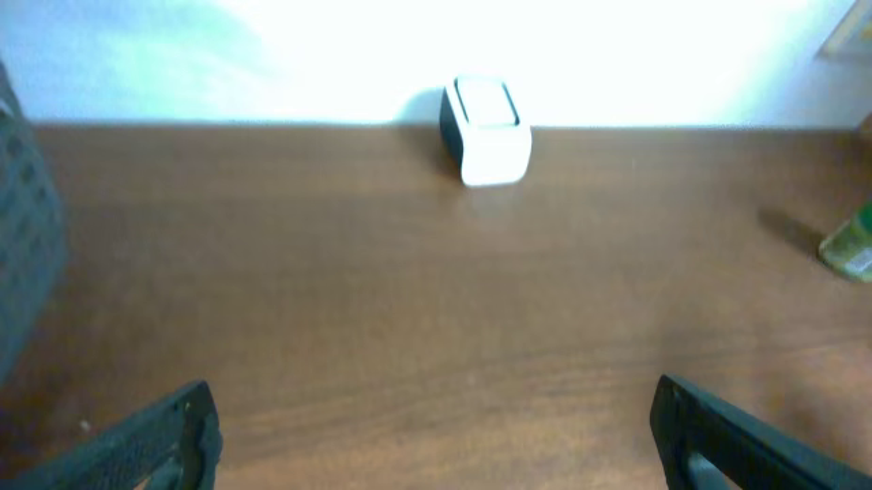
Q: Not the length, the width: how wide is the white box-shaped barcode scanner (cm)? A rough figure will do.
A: The white box-shaped barcode scanner is roughly 12 centimetres across.
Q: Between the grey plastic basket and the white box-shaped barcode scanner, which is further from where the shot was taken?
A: In this photo, of the white box-shaped barcode scanner and the grey plastic basket, the more distant one is the white box-shaped barcode scanner.
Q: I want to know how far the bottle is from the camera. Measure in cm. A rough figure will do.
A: In camera coordinates, the bottle has a depth of 52 centimetres.
